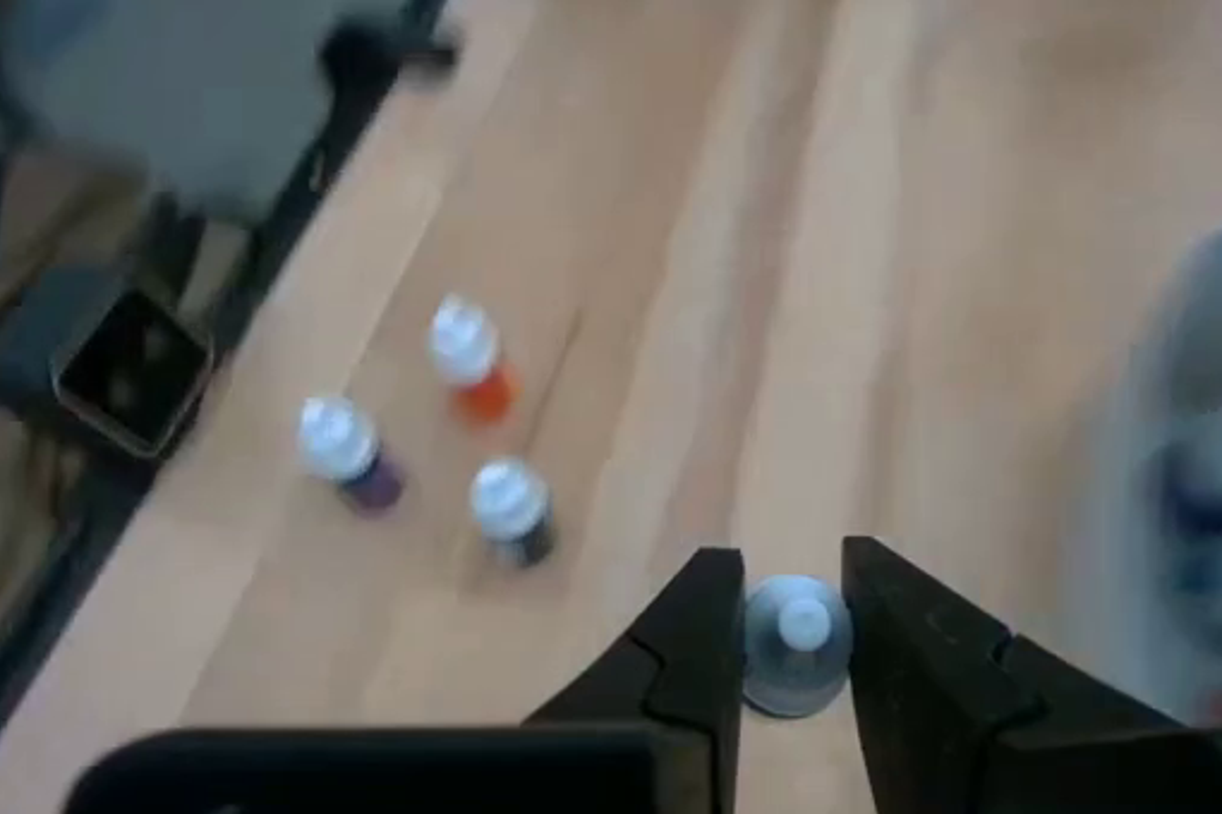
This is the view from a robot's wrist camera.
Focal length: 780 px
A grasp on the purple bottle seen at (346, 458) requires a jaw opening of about 0.8 inches.
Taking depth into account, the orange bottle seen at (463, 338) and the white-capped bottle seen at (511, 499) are 2.2 inches apart.
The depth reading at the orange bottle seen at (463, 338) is 9.2 inches.
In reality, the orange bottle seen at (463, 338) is 0.7 inches wide.
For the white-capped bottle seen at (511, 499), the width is 0.8 inches.
